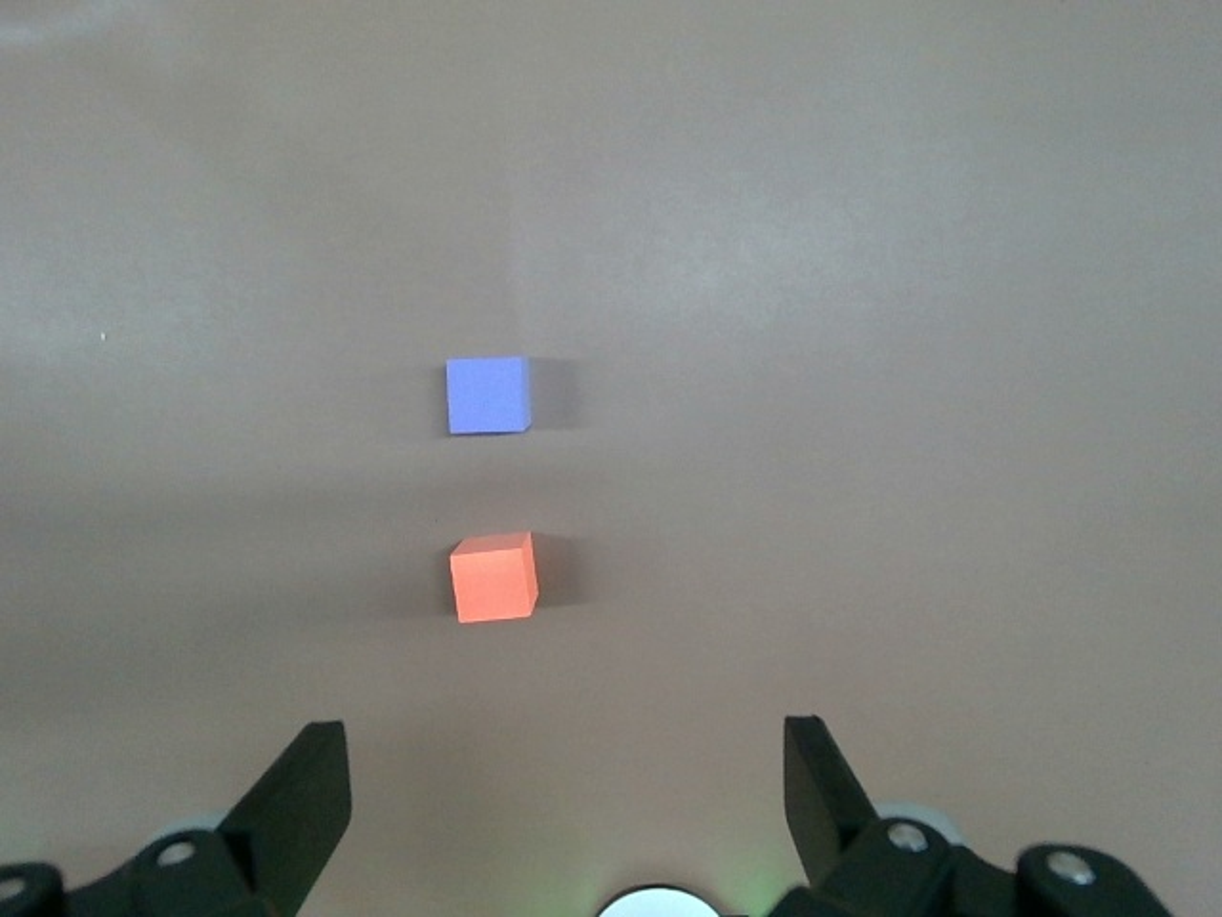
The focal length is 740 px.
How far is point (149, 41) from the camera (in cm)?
61.3
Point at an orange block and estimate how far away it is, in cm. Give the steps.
Pixel: (489, 564)
Edges: (454, 582), (536, 573)
Size in pixels = √((536 - 454)² + (582 - 573)²) = 82 px
True size ≈ 6.9 cm
Distance from the camera = focal length × true size / size in pixels = 740 × 6.9 / 82 = 62.3 cm
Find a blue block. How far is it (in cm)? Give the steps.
Pixel: (485, 386)
Edges: (447, 395), (529, 395)
Size in pixels = 529 - 447 = 82 px
True size ≈ 6.7 cm
Distance from the camera = focal length × true size / size in pixels = 740 × 6.7 / 82 = 60.5 cm
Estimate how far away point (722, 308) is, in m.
0.646
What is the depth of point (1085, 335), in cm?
64.6
